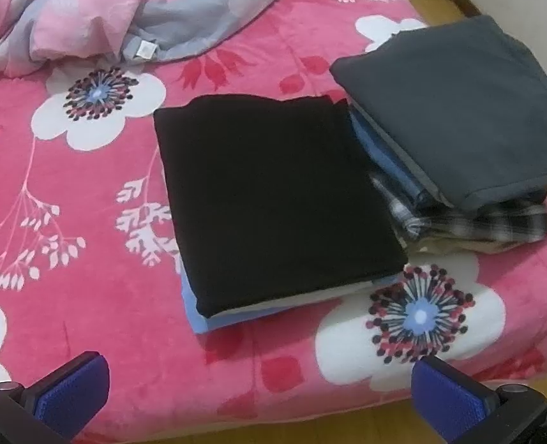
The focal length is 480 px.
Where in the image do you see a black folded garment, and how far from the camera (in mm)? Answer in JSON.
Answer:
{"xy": [271, 204], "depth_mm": 530}

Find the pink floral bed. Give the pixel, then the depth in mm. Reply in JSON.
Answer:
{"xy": [16, 236], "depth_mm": 624}

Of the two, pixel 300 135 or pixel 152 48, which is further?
pixel 152 48

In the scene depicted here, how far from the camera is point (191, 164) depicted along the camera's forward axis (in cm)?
55.1

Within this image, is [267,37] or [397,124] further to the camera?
[267,37]

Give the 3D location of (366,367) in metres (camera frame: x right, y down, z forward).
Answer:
(0.114, 0.175, 0.547)

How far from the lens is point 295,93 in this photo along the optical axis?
0.77 meters

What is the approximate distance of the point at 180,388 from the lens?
1.679 ft

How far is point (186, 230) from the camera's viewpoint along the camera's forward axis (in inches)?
19.62

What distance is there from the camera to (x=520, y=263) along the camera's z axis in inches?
22.80

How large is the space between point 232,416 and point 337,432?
504 mm

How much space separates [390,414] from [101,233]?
0.73 metres

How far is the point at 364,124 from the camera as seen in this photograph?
592 mm

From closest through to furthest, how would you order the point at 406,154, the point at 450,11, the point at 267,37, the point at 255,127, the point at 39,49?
the point at 406,154
the point at 255,127
the point at 39,49
the point at 267,37
the point at 450,11

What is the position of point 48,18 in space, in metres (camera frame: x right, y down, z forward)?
(-0.379, -0.352, 0.688)

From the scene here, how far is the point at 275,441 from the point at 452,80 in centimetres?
78.6

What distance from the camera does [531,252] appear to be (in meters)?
0.59

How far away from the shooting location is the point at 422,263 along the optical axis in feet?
1.92

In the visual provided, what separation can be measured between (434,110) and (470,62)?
0.361ft
